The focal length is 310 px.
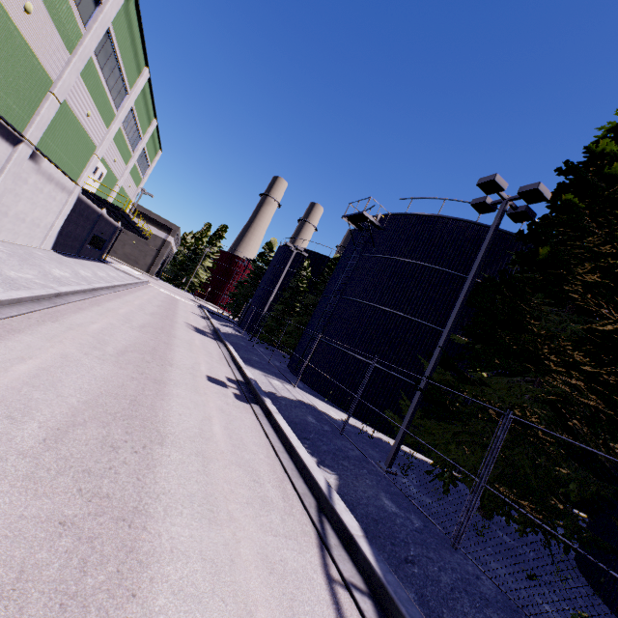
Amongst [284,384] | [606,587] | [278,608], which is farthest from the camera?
[284,384]

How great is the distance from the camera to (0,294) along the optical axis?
786 cm

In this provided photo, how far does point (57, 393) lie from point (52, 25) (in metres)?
16.3

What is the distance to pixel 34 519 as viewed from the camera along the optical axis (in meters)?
2.99

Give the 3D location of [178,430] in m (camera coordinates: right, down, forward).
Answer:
(-2.57, 2.38, 6.07)

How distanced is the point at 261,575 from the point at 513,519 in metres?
8.65

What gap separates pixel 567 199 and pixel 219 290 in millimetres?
64757

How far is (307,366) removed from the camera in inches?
781

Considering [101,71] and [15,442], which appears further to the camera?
[101,71]

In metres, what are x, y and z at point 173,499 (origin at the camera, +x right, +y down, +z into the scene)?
(-1.82, 2.57, 4.16)

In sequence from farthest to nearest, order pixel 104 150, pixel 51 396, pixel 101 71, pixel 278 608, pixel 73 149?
pixel 104 150
pixel 73 149
pixel 101 71
pixel 51 396
pixel 278 608

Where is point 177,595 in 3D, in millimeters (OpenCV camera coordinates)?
(-1256, 2729, 2945)

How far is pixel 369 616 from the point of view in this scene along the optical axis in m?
3.72

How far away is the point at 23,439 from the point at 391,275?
16818 mm

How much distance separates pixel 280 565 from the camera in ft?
12.9

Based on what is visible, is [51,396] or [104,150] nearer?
[51,396]

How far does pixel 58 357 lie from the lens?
664 cm

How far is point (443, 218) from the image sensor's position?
17484mm

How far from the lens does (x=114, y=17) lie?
16250 millimetres

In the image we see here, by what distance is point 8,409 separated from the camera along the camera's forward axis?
4.31 m

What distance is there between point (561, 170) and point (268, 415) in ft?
45.1

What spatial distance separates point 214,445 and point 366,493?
12.4 feet

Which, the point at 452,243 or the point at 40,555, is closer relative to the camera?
the point at 40,555
